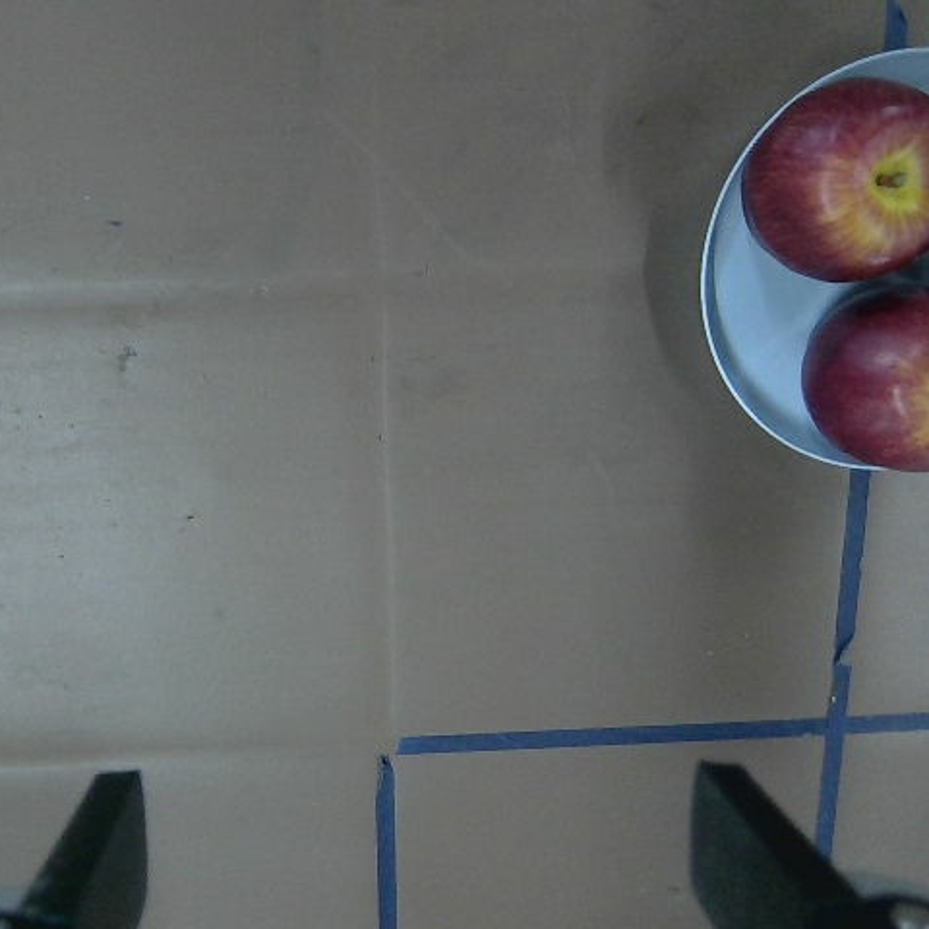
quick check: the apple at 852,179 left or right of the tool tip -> right
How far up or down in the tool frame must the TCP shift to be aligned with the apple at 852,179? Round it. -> 15 cm up
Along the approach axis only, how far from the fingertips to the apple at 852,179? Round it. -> roughly 19 cm
